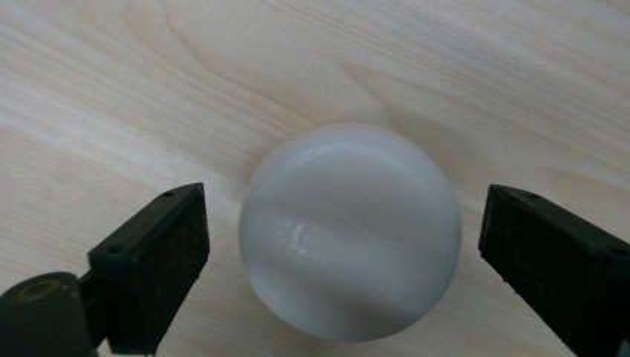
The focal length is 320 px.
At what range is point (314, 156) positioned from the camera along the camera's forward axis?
8.1cm

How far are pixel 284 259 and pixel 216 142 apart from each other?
59 mm

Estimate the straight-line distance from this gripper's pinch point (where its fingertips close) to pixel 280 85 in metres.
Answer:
0.046

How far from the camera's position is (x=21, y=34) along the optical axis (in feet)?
0.376

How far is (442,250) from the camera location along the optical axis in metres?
0.083

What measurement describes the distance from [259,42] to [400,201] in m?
0.075

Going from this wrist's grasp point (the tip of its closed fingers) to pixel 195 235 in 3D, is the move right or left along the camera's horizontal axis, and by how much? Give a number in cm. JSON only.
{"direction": "left", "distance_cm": 4.0}

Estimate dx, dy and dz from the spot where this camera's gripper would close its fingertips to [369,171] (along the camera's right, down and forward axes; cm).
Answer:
(0.5, -0.8, -3.2)

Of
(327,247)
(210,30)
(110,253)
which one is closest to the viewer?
(110,253)

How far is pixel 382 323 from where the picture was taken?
0.284ft

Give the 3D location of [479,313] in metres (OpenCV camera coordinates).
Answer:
(0.069, 0.057, 0.134)

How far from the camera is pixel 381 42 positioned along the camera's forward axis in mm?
113

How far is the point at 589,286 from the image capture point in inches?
2.44

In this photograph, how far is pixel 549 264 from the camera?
7.0 cm

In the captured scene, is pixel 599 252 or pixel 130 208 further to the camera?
pixel 130 208

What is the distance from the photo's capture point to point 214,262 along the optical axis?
0.132m

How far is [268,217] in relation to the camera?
0.083 meters

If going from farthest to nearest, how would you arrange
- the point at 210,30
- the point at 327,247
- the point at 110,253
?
the point at 210,30 > the point at 327,247 > the point at 110,253

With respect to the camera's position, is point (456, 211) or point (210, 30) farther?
point (210, 30)

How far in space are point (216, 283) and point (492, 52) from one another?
138 mm

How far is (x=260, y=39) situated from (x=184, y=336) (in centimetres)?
12.6

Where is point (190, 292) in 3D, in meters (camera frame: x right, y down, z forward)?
(-0.052, 0.048, 0.135)

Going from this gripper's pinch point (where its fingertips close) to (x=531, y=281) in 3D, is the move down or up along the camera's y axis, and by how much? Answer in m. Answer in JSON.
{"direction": "down", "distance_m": 0.018}

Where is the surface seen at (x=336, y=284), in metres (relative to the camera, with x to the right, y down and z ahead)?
(0.006, 0.028, 0.085)

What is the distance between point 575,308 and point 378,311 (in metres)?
0.042

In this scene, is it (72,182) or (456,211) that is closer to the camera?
(456,211)

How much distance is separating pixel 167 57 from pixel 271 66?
0.123ft
